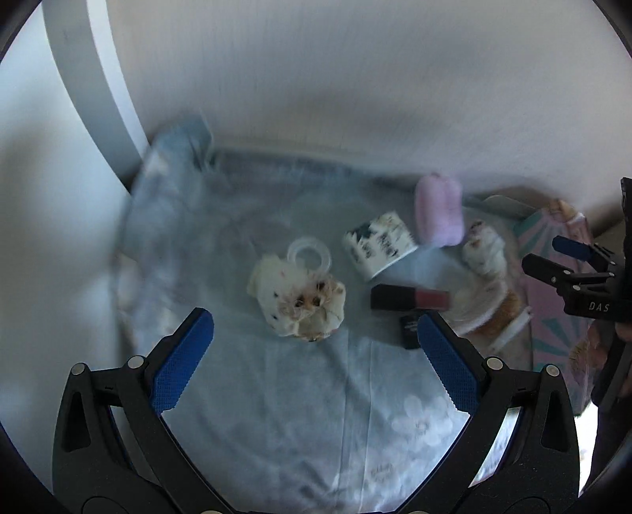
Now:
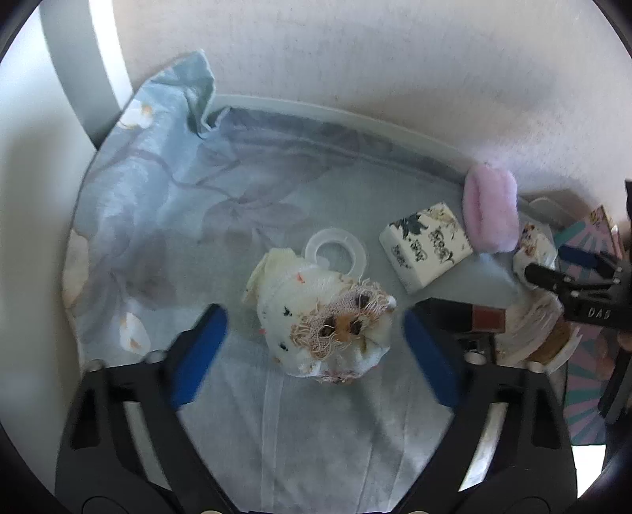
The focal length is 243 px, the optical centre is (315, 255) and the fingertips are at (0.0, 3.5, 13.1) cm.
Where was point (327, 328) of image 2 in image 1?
[298, 302]
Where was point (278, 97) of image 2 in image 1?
[260, 139]
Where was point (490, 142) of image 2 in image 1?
[434, 157]
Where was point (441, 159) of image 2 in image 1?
[391, 176]
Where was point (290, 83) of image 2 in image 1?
[269, 129]
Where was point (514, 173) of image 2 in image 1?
[460, 179]
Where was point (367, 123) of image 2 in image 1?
[329, 154]
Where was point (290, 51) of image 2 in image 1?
[266, 106]
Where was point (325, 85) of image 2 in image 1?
[295, 130]
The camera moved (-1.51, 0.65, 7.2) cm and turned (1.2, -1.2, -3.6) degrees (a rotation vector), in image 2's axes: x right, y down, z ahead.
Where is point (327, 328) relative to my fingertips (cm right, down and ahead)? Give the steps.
In image 1: (298, 302)
Lens distortion: small
With the camera's turn undone = (298, 302) rotated by (-1.2, 1.2, 3.6) degrees = (300, 306)
Parallax in x = 300 - 327 = -27 px
Pixels from centre = 300 - 315 = -15 px
Depth = (focal length × move right - pixels from centre × move ahead) / parallax = (243 × (-1.51) - (-15) × 7.2) / (-27) = (-366.93 - (-108)) / (-27) = -258.93 / (-27) = 9.6 cm
Right of the camera = (x - centre x) × depth / focal length = (327 - 315) × 9.6 / 243 = 0.5 cm
Down from the camera = (y - centre y) × depth / focal length = (328 - 255) × 9.6 / 243 = 2.9 cm
From the fingertips = (right, down, depth) - fingertips = (0.5, 2.9, 9.6) - (0.0, 3.5, 13.1) = (0.5, -0.6, -3.5) cm
Would closing now pinch that exact spot? maybe
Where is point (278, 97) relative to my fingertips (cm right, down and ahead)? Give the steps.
In image 1: (260, 139)
Lens distortion: too large to triangulate
Estimated depth ≈ 16.3 cm
Right of the camera ≈ -3.0 cm
Down from the camera ≈ -12.6 cm
From the fingertips = (right, down, depth) - fingertips = (-3.0, -12.6, 16.3) - (0.0, 3.5, 13.1) = (-3.0, -16.1, 3.2) cm
Would closing now pinch that exact spot? no
